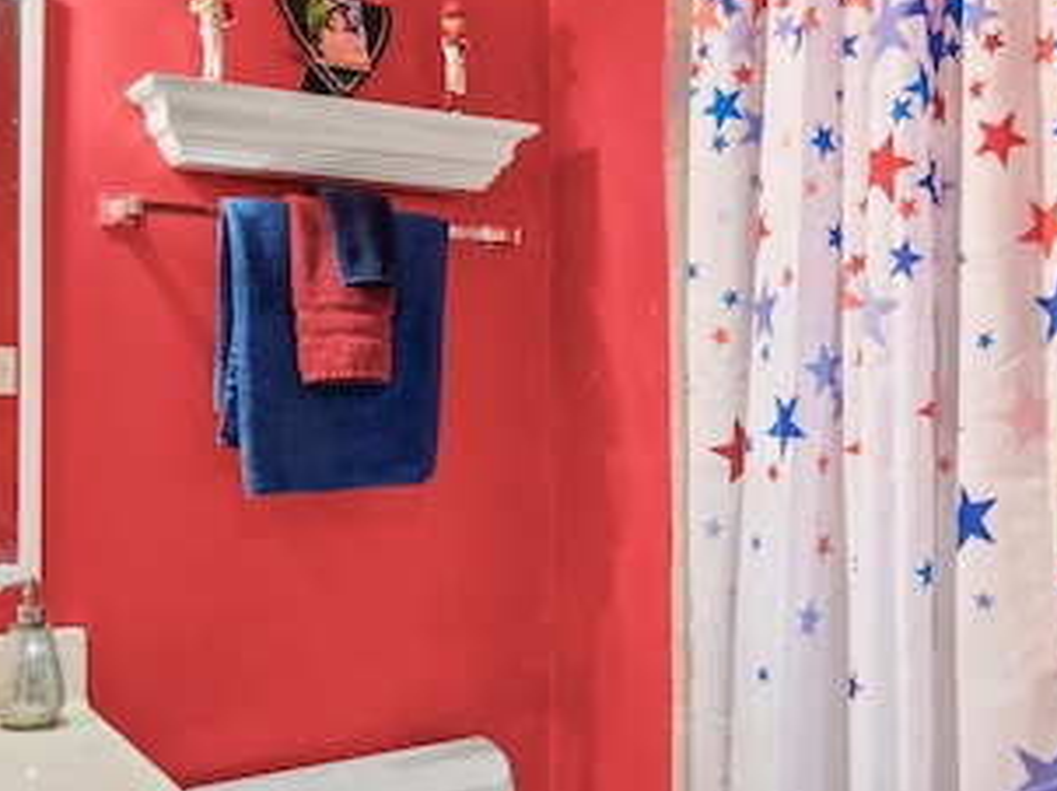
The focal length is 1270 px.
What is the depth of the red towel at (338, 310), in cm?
180.7
